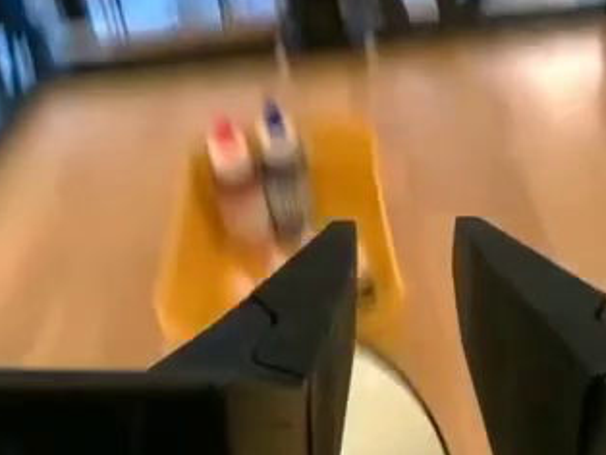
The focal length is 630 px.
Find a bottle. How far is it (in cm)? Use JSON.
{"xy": [236, 172], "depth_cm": 45.3}
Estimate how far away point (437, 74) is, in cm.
78.3
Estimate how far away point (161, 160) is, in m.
0.672
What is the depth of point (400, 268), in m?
0.499
